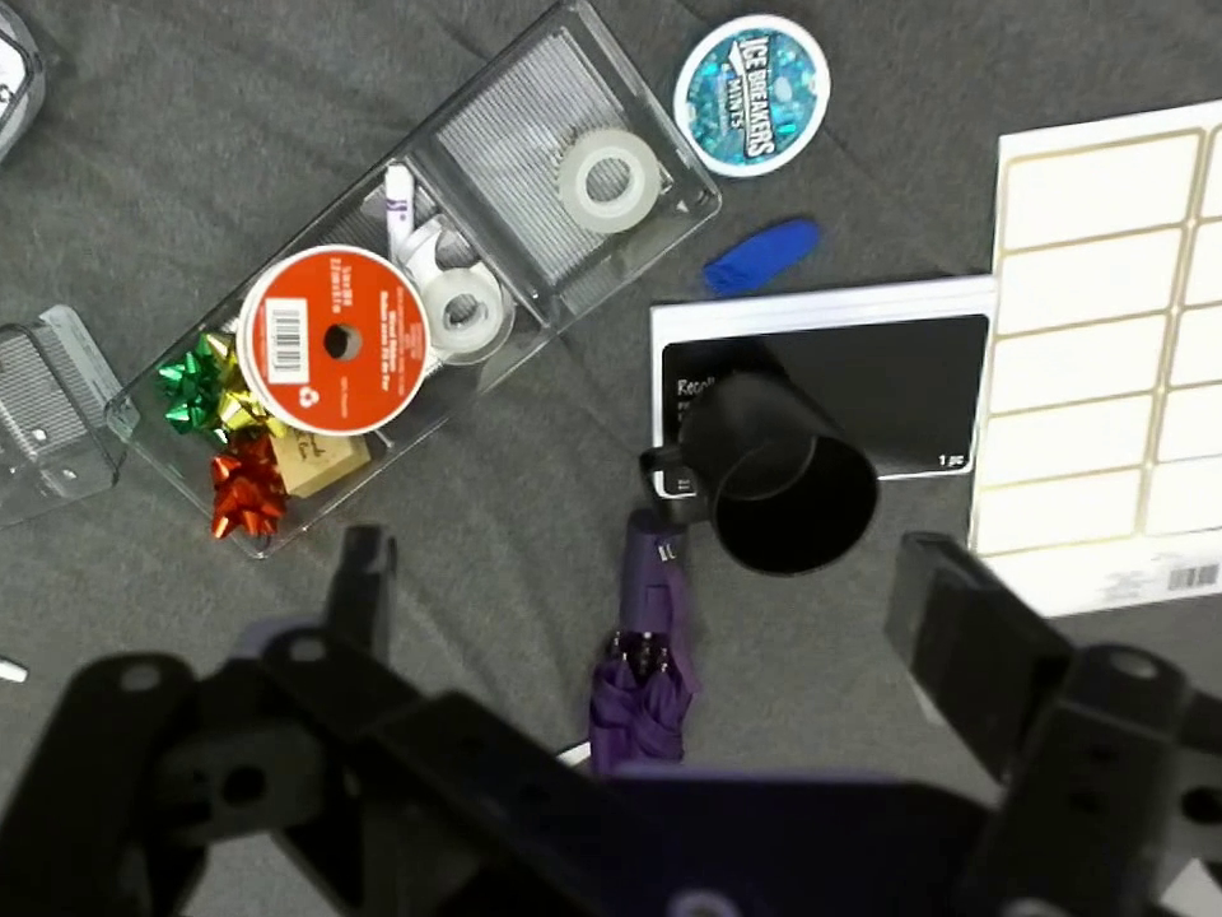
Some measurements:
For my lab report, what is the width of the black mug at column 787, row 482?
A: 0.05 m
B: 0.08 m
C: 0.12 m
B
